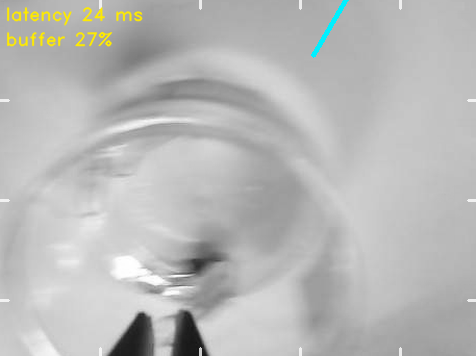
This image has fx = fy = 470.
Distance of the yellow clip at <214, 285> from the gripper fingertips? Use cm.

approx 10.7 cm

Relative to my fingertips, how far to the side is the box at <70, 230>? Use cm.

Looks like 5.0 cm to the left.

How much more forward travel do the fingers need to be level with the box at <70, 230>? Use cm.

That'd be 8.7 cm.

